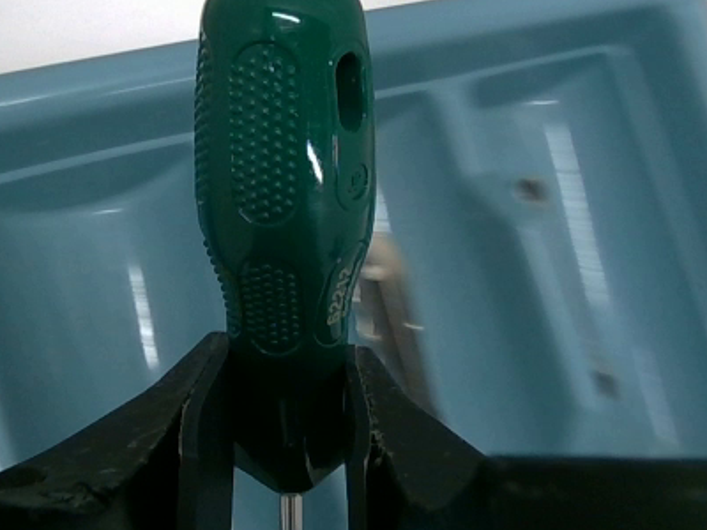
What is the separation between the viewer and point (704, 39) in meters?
0.363

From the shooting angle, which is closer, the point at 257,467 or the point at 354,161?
the point at 354,161

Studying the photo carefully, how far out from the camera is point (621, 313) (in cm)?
40.8

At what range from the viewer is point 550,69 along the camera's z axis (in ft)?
1.251

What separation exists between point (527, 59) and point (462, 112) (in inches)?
1.78

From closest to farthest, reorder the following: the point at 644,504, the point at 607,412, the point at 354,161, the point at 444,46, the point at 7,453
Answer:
the point at 644,504, the point at 354,161, the point at 7,453, the point at 444,46, the point at 607,412

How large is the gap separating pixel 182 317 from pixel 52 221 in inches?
2.87

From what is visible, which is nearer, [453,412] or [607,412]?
[453,412]

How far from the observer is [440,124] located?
0.355m

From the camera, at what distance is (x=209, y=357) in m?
0.124

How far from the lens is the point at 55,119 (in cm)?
24.6

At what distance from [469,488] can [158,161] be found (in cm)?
28.6

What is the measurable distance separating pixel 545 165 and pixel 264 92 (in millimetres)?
334

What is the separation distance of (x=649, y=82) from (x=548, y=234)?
0.098 meters

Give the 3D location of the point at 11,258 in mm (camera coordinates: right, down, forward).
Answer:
(-148, -3, 292)

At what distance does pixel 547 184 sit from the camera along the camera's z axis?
0.409 metres

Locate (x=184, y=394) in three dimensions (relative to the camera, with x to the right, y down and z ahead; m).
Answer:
(-0.026, 0.020, 0.103)

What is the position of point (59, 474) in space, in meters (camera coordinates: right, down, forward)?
(-0.031, 0.022, 0.071)

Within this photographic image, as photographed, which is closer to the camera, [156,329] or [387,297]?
[156,329]

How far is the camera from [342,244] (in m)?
0.112

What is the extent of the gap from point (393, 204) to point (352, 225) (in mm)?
257

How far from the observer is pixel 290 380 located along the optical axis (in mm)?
123

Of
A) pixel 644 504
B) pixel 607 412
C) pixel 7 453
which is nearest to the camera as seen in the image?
pixel 644 504
